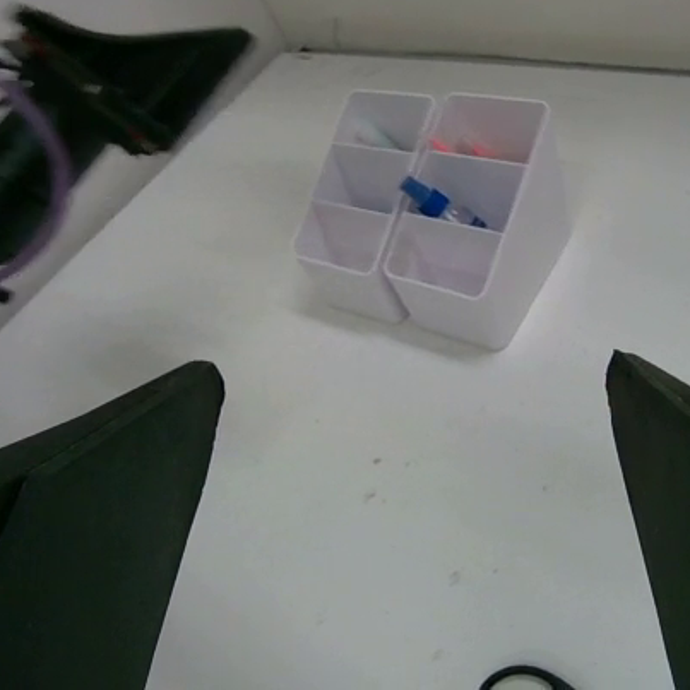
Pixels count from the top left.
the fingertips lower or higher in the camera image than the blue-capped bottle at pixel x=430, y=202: lower
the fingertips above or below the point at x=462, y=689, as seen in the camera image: above
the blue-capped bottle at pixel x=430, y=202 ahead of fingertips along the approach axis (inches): 12.2
